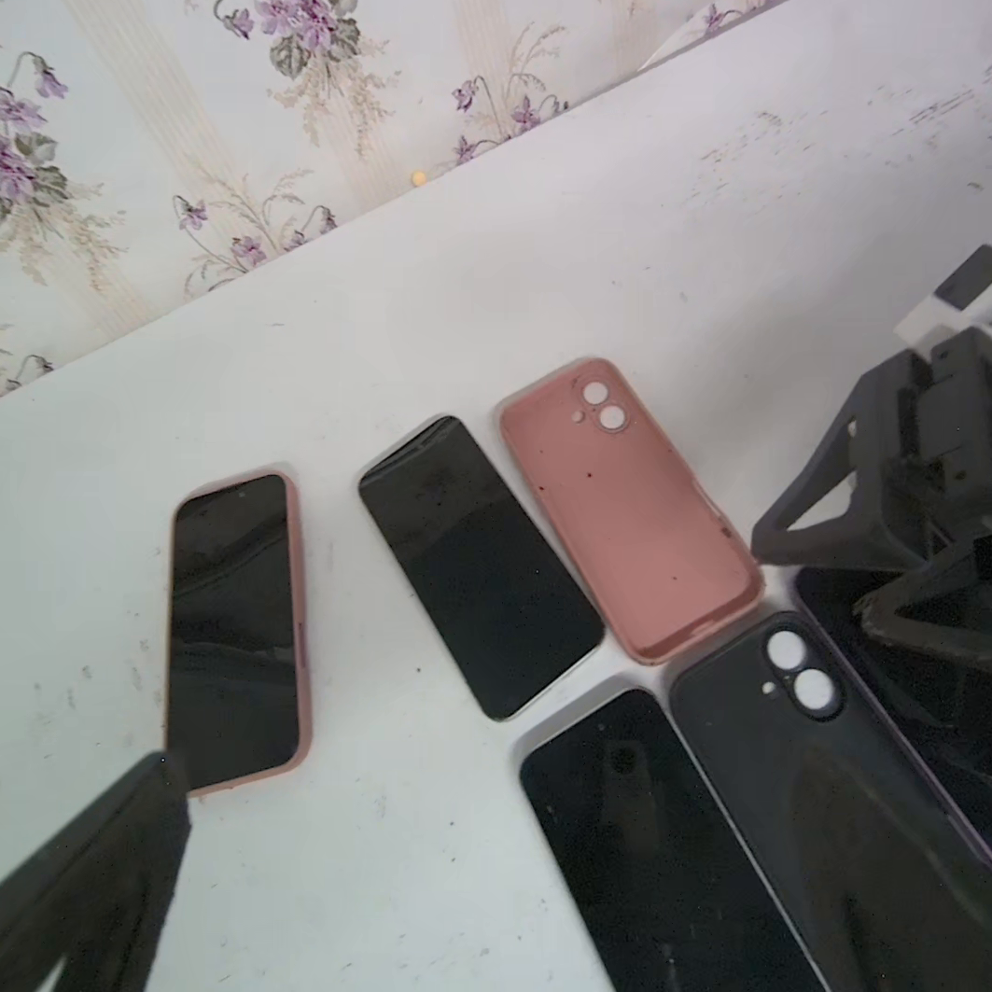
### If the arm jogs its gripper a bit to the left in the camera image, does that move it away from or toward the black phone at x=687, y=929?
away from

### If the gripper shifted slightly left, as seen from its camera, would its distance to the black phone become larger or smaller?
larger

